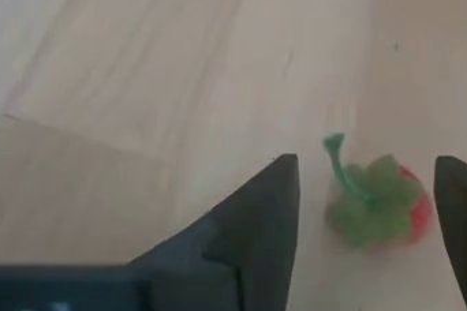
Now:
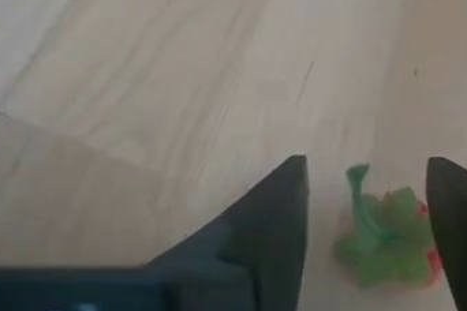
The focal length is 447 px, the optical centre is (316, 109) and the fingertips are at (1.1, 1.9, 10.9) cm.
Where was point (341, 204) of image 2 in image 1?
[329, 178]
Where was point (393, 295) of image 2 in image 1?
[381, 253]
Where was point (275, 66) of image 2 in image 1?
[258, 53]
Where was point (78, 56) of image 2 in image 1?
[74, 58]
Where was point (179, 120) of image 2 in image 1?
[173, 109]
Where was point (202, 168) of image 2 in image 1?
[199, 152]
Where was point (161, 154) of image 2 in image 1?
[160, 142]
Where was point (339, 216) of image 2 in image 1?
[328, 190]
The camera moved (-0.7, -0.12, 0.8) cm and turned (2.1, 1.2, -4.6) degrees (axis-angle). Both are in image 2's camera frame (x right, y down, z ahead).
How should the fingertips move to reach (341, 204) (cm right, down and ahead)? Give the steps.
In image 1: (329, 178)
Lens distortion: small
With the camera's turn undone = (329, 178) rotated by (-2.1, -1.2, 4.6) degrees = (313, 195)
Shift in x = 313 - 341 = -28 px
Pixels from centre = 313 - 316 = -3 px
Depth = (focal length · move right - pixels from centre · move ahead) / shift = (447 · (-0.7) - (-3) · 0.8) / (-28) = (-312.9 - (-2.4)) / (-28) = -310.5 / (-28) = 11.1 cm
Right of the camera = (x - centre x) · depth / focal length = (341 - 316) · 11.1 / 447 = 0.6 cm
Down from the camera = (y - centre y) · depth / focal length = (204 - 109) · 11.1 / 447 = 2.4 cm
From the fingertips = (right, down, depth) - fingertips = (0.6, 2.4, 11.1) - (1.1, 1.9, 10.9) = (-0.5, 0.5, 0.2) cm
Between the fingers? yes
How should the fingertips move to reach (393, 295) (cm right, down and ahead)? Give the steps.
In image 1: (381, 253)
Lens distortion: small
With the camera's turn undone = (381, 253) rotated by (-2.1, -1.2, 4.6) degrees = (360, 275)
Shift in x = 360 - 393 = -33 px
Pixels from centre = 360 - 316 = 44 px
Depth = (focal length · move right - pixels from centre · move ahead) / shift = (447 · (-0.7) - 44 · 0.8) / (-33) = (-312.9 - 35.2) / (-33) = -348.1 / (-33) = 10.5 cm
Right of the camera = (x - centre x) · depth / focal length = (393 - 316) · 10.5 / 447 = 1.8 cm
Down from the camera = (y - centre y) · depth / focal length = (295 - 109) · 10.5 / 447 = 4.4 cm
From the fingertips = (right, down, depth) - fingertips = (1.8, 4.4, 10.5) - (1.1, 1.9, 10.9) = (0.7, 2.5, -0.4) cm
Between the fingers? no
